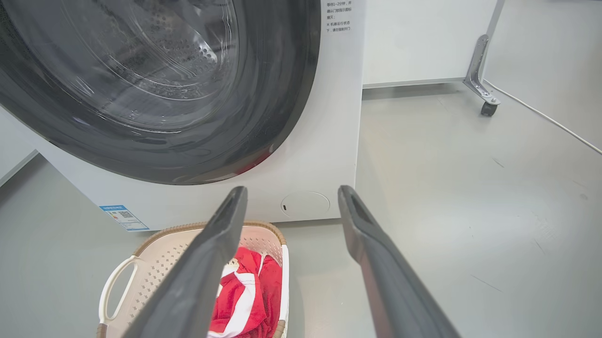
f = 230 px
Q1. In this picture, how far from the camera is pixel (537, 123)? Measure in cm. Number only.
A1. 76.5

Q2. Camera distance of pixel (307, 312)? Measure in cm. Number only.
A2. 44.0

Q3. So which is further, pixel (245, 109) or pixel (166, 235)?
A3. pixel (166, 235)

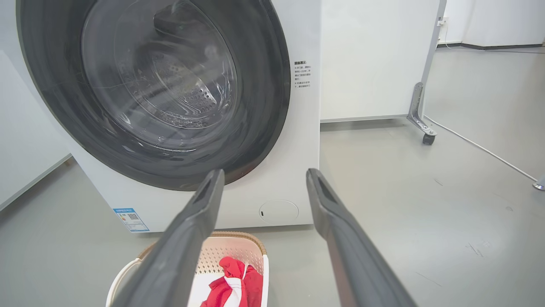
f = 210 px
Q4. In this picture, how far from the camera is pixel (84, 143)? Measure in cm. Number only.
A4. 46.0

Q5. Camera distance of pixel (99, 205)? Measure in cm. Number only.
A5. 86.6

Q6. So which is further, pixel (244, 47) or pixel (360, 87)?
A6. pixel (360, 87)

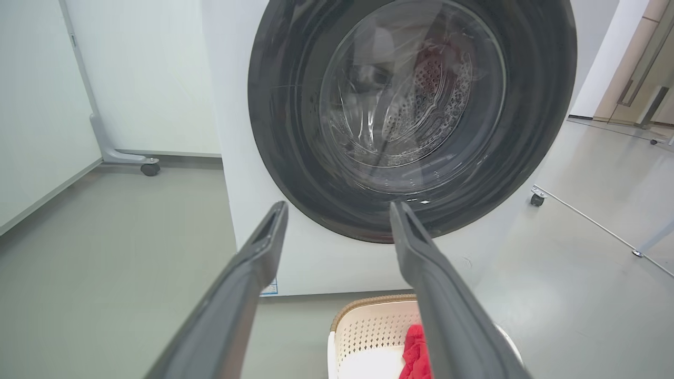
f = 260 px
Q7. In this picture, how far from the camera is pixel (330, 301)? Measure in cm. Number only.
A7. 62.8

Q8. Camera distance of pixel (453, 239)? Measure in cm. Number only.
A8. 56.4

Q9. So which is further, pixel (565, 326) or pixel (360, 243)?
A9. pixel (565, 326)

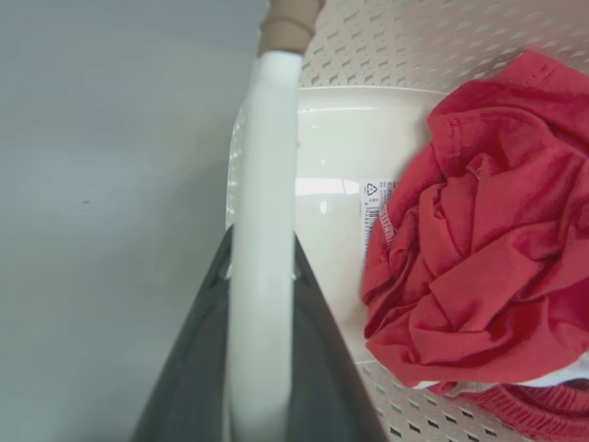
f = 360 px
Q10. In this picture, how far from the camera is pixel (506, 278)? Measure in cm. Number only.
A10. 18.7

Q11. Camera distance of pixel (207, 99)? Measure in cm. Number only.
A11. 36.1

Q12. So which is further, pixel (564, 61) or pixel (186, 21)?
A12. pixel (186, 21)

